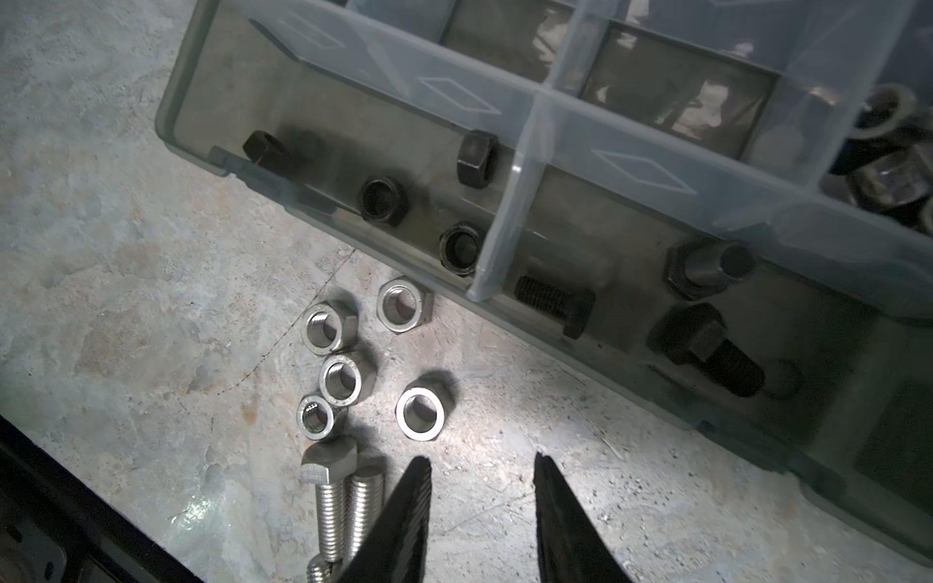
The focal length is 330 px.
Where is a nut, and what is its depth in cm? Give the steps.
Position in the image: (348, 373)
Endpoints: (319, 383), (375, 375)
Size in pixels = sqrt((375 - 319)**2 + (383 - 375)**2) = 57 px
Actual size ~ 2.8 cm
Depth = focal length * actual size / size in pixels = 330 * 2.8 / 57 = 16.2 cm
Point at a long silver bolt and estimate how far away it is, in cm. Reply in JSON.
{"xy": [357, 521], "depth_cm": 7.0}
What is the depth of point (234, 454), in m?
0.185
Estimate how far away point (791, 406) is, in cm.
12.9
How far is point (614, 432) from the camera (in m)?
0.145
